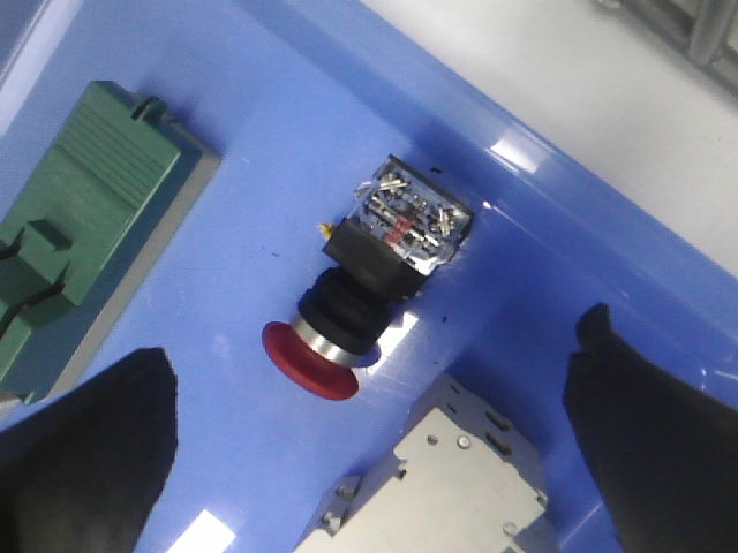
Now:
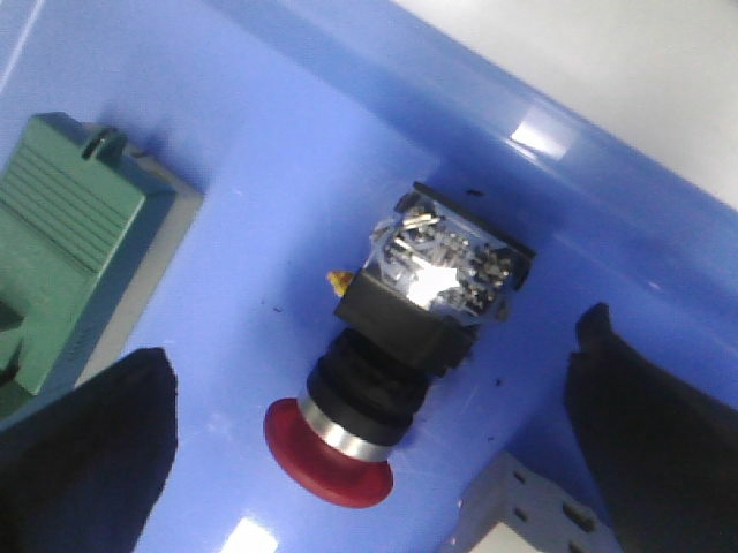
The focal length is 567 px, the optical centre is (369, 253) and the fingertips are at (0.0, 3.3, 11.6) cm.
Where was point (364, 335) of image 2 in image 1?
[344, 269]
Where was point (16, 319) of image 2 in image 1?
[66, 244]
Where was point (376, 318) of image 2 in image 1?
[354, 256]
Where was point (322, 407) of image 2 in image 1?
[309, 321]
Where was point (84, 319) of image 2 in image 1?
[122, 248]
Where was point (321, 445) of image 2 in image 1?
[307, 350]
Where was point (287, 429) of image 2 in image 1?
[281, 339]
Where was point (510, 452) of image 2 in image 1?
[449, 373]
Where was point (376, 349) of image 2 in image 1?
[353, 281]
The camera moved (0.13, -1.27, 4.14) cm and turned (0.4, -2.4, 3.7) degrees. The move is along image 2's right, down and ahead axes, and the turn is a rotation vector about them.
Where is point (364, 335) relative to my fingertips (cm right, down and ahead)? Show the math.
Match in image 1: (344, 269)
Lens distortion: small
Corrected for the turn = (344, 269) rotated by (-0.4, 2.4, -3.7) degrees = (369, 274)
Shift in y = 274 - 335 = -61 px
Pixels from centre = 274 - 253 = 21 px
Depth = (focal length · move down - pixels from centre · move ahead) / shift = (567 · (-1.27) - 21 · 4.14) / (-61) = (-720.09 - 86.94) / (-61) = -807.03 / (-61) = 13.2 cm
Right of the camera = (x - centre x) · depth / focal length = (364 - 369) · 13.2 / 567 = -0.1 cm
Down from the camera = (y - centre y) · depth / focal length = (335 - 253) · 13.2 / 567 = 1.9 cm
Offset = (right, down, depth) - fingertips = (-0.1, 1.9, 13.2) - (0.0, 3.3, 11.6) = (-0.1, -1.4, 1.6) cm
If I closed now, would that point be between the fingertips? no
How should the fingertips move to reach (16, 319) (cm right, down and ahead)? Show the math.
Match in image 1: (66, 244)
Lens distortion: small
Corrected for the turn = (66, 244) rotated by (-0.4, 2.4, -3.7) degrees = (96, 267)
Shift in x = 96 - 16 = 80 px
Pixels from centre = 96 - 369 = -273 px
Depth = (focal length · move right - pixels from centre · move ahead) / shift = (567 · 0.13 - (-273) · 4.14) / 80 = (73.71 - (-1130.22)) / 80 = 1203.93 / 80 = 15.0 cm
Right of the camera = (x - centre x) · depth / focal length = (16 - 369) · 15.0 / 567 = -9.3 cm
Down from the camera = (y - centre y) · depth / focal length = (319 - 253) · 15.0 / 567 = 1.7 cm
Offset = (right, down, depth) - fingertips = (-9.3, 1.7, 15.0) - (0.0, 3.3, 11.6) = (-9.3, -1.6, 3.4) cm
If I closed now, would that point be between the fingertips? no
